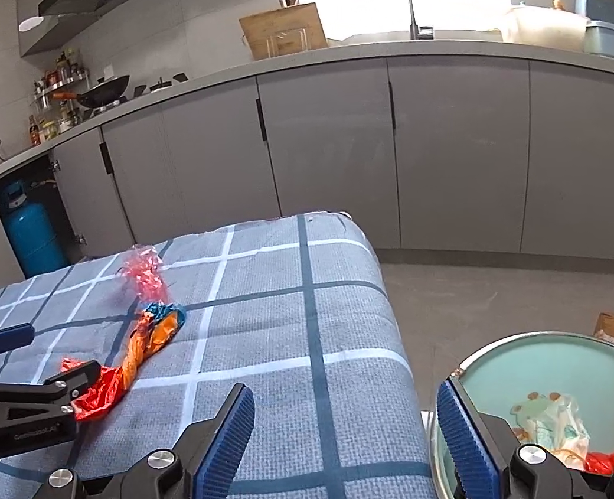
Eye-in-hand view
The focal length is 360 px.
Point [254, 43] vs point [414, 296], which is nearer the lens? Looks like point [414, 296].
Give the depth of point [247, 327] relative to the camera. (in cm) That's 32.7 cm.
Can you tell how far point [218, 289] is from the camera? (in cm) Roughly 39.6 cm.
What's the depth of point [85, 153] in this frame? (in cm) Point [85, 153] sits about 147.4 cm away.
